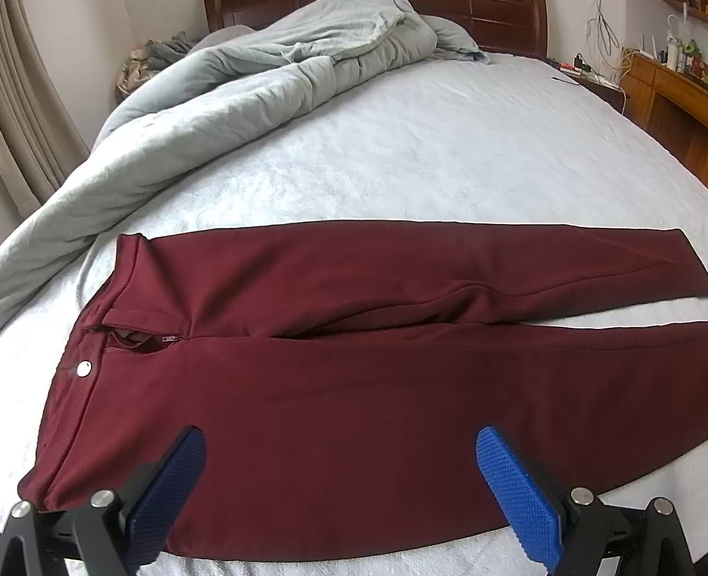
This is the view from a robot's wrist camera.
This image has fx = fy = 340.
Q: what is distance of the bed at (451, 163) to the camera
Use a full sentence.
A: The range from the camera to the bed at (451, 163) is 54 cm.
Q: Estimate how far from the lens the spot at pixel (353, 318) is. Use a full sentence.
A: The distance between the lens and the spot at pixel (353, 318) is 29 cm.
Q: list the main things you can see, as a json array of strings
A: ["maroon pants", "bed", "white bedsheet", "grey duvet", "wooden headboard", "curtain", "wooden desk", "cables", "gripper fingers with blue pads"]
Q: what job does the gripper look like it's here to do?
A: probably folding clothes
Q: As seen in the photo, which lies farther from the camera: the spot at pixel (113, 145) or the maroon pants at (369, 395)? Use a full sentence.
A: Given the spot at pixel (113, 145) and the maroon pants at (369, 395), the farther one from the lens is the spot at pixel (113, 145).
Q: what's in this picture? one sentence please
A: a pair of maroon pants is laid out on a bed with a pale sheet and a pushed-aside grey duvet, with two blue-padded gripper fingers in the foreground.
